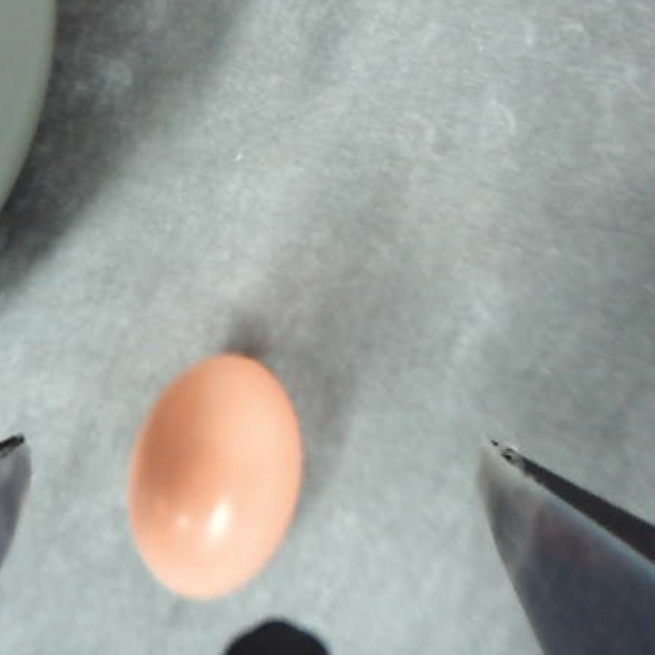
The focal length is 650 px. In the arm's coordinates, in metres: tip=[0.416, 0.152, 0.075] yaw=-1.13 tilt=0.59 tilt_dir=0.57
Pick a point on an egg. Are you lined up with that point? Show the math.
Egg: at (216, 474)
Spot straight below the gripper: (274, 456)
Error right in the picture ≈ -0.013 m
Error up in the picture ≈ -0.004 m
Picture right, in the arm's axes = (cos(yaw), sin(yaw)) = (cos(-1.13), sin(-1.13)) = (0.427, -0.904)
Picture up, in the arm's axes = (-sin(yaw), cos(yaw)) = (0.904, 0.427)
Move = error right × picture right + error up × picture up = -0.013 × (0.427, -0.904) + (-0.004) × (0.904, 0.427) = (-0.009, 0.010) m
Goal = tip + move = (0.416, 0.152) + (-0.009, 0.010) = (0.407, 0.162) m
Distance to move = √((-0.009)² + 0.010²) = 0.013 m
Lined up (within 0.02 m)? 0.013 < 0.02, so yes
